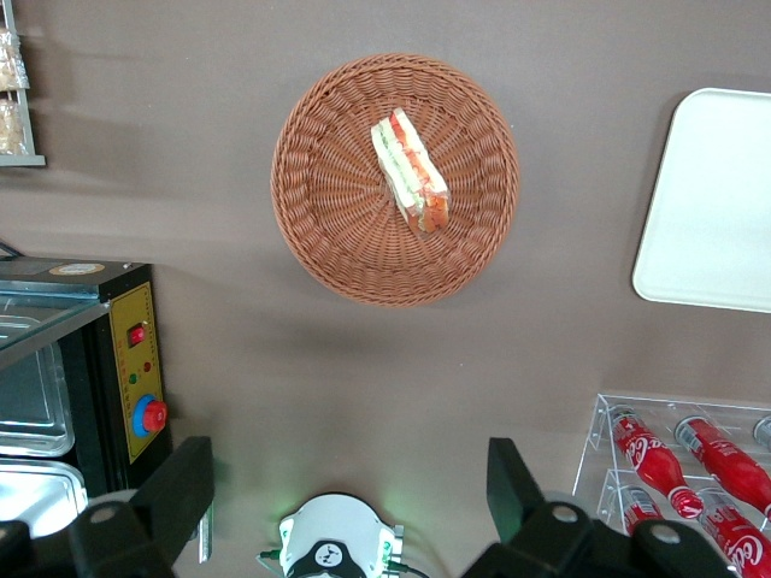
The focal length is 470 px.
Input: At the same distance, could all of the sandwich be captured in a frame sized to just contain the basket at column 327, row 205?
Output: yes
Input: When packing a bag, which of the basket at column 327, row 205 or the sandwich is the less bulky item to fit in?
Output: the sandwich
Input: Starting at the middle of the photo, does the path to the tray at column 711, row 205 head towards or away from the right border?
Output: towards
